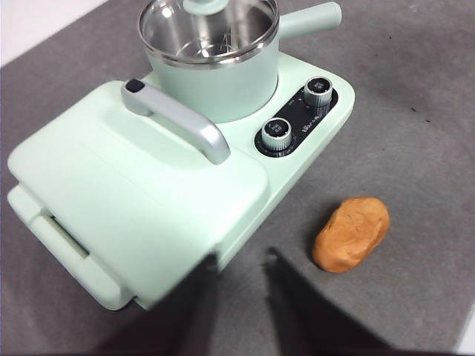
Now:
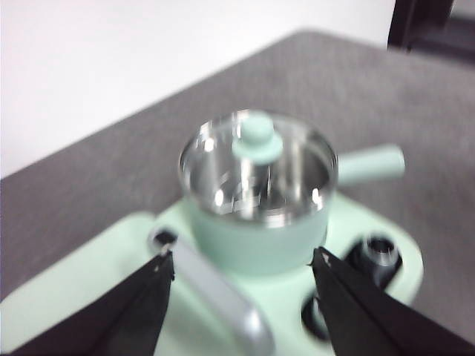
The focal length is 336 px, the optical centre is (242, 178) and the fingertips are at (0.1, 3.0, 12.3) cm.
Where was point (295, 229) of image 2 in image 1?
[243, 64]
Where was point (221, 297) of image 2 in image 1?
[185, 117]
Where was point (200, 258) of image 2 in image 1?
[166, 96]
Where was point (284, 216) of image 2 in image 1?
[234, 56]
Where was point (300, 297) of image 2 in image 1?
[253, 131]
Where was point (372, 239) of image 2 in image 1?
[312, 82]
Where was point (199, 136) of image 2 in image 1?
[155, 1]
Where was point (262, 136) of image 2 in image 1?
out of view
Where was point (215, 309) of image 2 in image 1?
[182, 127]
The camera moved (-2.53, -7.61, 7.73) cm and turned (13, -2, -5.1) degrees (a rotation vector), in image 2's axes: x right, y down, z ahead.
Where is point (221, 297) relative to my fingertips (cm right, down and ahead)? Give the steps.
In image 1: (185, 117)
Lens distortion: small
Without the rotation = (185, 117) rotated by (-13, 2, 5.1) degrees = (200, 190)
Parallax in y = 190 - 297 = -107 px
Pixels from centre = 190 - 178 = 12 px
Depth = (focal length × move down - pixels from centre × move ahead) / parallax = (336 × (-7.61) - 12 × 7.73) / (-107) = (-2556.96 - 92.76) / (-107) = -2649.72 / (-107) = 24.8 cm
Right of the camera = (x - centre x) × depth / focal length = (221 - 242) × 24.8 / 336 = -1.6 cm
Down from the camera = (y - centre y) × depth / focal length = (297 - 178) × 24.8 / 336 = 8.8 cm
Offset = (right, down, depth) - fingertips = (-1.6, 8.8, 24.8) - (0.1, 3.0, 12.3) = (-1.7, 5.8, 12.5) cm
Between the fingers? no
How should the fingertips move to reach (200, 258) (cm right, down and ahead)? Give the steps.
In image 1: (166, 96)
Lens distortion: small
Without the rotation = (166, 96) rotated by (-13, 2, 5.1) degrees = (184, 168)
Parallax in y = 168 - 258 = -90 px
Pixels from centre = 168 - 178 = -10 px
Depth = (focal length × move down - pixels from centre × move ahead) / parallax = (336 × (-7.61) - (-10) × 7.73) / (-90) = (-2556.96 - (-77.3)) / (-90) = -2479.66 / (-90) = 27.6 cm
Right of the camera = (x - centre x) × depth / focal length = (200 - 242) × 27.6 / 336 = -3.5 cm
Down from the camera = (y - centre y) × depth / focal length = (258 - 178) × 27.6 / 336 = 6.6 cm
Offset = (right, down, depth) - fingertips = (-3.5, 6.6, 27.6) - (0.1, 3.0, 12.3) = (-3.6, 3.6, 15.3) cm
Between the fingers? no
